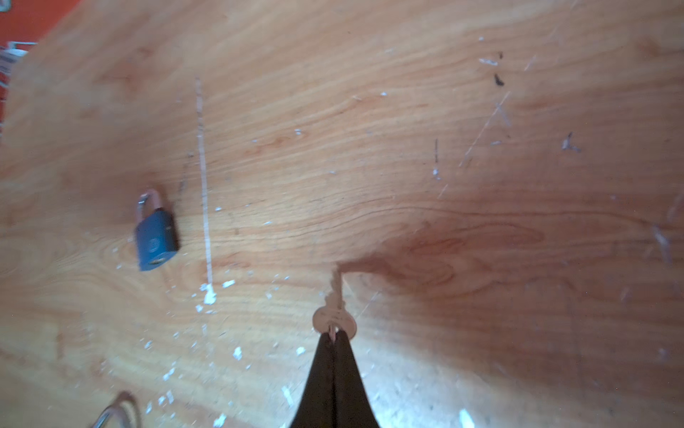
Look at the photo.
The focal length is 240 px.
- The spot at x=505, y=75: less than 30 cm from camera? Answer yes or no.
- yes
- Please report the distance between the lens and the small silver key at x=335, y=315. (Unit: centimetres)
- 13.5 cm
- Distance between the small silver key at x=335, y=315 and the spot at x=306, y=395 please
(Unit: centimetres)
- 7.2 cm
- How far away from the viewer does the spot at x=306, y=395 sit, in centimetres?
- 6.4 cm
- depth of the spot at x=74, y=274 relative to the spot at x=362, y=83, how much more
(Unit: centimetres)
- 12.9 cm
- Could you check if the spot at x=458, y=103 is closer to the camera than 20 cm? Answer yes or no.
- yes
